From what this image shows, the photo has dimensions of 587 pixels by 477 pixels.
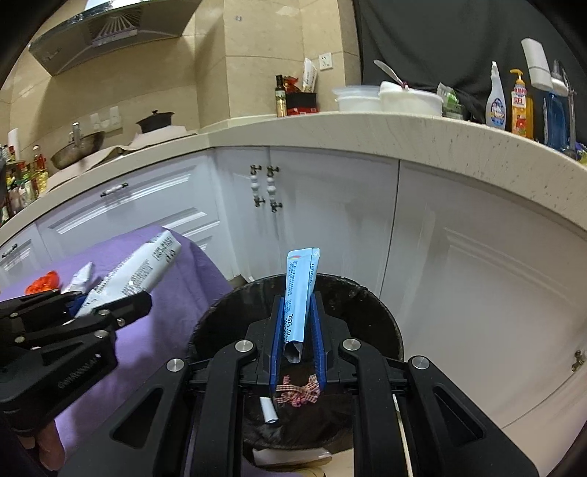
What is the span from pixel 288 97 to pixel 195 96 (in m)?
0.677

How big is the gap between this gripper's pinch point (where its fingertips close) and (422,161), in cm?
22.4

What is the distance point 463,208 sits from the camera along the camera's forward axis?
8.75 inches

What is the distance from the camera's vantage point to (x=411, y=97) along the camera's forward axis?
37.4 centimetres

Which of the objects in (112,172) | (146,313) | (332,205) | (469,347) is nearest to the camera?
(146,313)

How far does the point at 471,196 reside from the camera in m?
0.206

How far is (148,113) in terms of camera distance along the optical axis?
36.27 inches

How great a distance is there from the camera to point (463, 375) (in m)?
0.273

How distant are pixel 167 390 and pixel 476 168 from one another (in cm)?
28.9

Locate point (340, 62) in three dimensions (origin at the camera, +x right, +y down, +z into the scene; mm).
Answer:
(200, -844, 761)

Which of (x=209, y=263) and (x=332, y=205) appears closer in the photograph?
(x=332, y=205)

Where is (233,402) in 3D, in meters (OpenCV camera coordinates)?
(-0.018, 0.043, 0.050)

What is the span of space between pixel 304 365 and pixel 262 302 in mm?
141

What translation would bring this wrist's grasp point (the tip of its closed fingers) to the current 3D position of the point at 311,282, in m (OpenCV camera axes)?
(0.008, -0.015, 0.005)

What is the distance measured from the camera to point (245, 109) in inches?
33.43

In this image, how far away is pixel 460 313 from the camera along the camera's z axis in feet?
0.873

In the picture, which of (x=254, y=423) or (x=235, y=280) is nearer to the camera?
(x=254, y=423)

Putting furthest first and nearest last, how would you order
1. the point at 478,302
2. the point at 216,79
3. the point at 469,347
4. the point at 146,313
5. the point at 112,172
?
the point at 216,79 > the point at 112,172 > the point at 469,347 > the point at 478,302 > the point at 146,313

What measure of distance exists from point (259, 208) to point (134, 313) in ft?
1.843

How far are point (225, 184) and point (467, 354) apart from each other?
896mm

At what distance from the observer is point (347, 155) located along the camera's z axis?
1.126ft

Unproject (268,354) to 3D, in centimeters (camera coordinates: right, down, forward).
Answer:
(-1.0, 3.9, 7.5)

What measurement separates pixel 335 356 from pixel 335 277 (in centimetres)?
27.5

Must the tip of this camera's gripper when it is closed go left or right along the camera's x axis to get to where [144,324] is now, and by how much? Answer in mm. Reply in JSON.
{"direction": "left", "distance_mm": 164}

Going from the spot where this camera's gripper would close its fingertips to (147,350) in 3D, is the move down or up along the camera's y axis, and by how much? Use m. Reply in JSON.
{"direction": "down", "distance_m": 0.062}

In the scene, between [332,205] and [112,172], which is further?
[112,172]

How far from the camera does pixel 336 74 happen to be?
809mm
